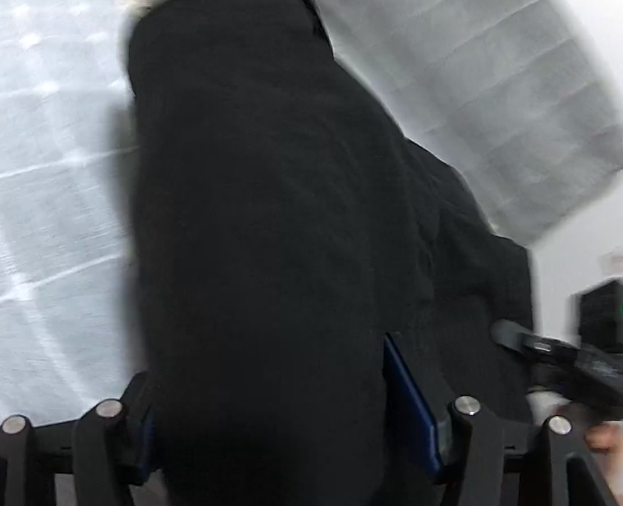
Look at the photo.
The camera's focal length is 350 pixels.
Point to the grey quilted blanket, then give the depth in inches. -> column 478, row 84, 28.3 inches
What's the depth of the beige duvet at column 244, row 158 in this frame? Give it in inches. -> not in this picture
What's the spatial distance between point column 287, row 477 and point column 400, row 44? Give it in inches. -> around 36.9 inches
